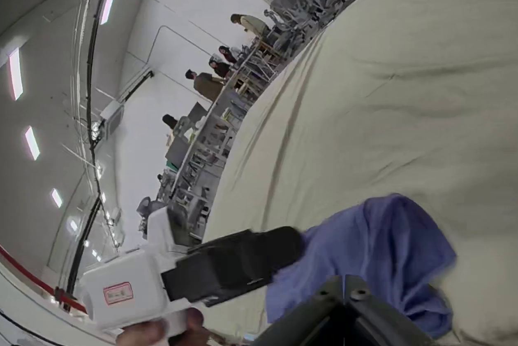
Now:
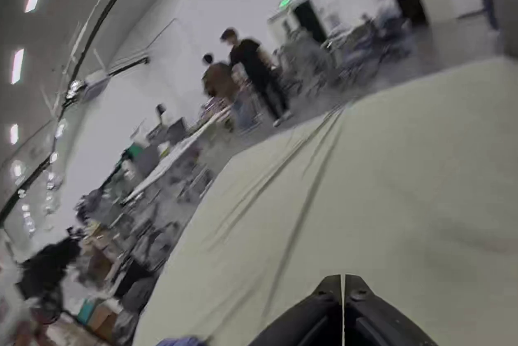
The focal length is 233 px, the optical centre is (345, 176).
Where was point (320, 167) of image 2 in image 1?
[306, 81]
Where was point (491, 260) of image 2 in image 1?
[467, 87]
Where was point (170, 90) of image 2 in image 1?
[183, 86]
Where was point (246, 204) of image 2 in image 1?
[254, 142]
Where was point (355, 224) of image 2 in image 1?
[331, 110]
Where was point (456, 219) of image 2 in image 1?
[424, 62]
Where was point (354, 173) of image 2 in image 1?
[332, 70]
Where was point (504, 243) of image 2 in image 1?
[481, 65]
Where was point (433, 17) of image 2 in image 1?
out of view
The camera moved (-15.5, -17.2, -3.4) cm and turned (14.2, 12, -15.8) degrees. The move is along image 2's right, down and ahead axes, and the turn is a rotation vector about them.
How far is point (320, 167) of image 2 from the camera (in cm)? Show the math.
In image 1: (306, 81)
Lens distortion: too large to triangulate
Depth ≈ 91.8 cm
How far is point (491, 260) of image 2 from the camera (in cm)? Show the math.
In image 1: (467, 87)
Lens distortion: too large to triangulate
Depth ≈ 38.3 cm
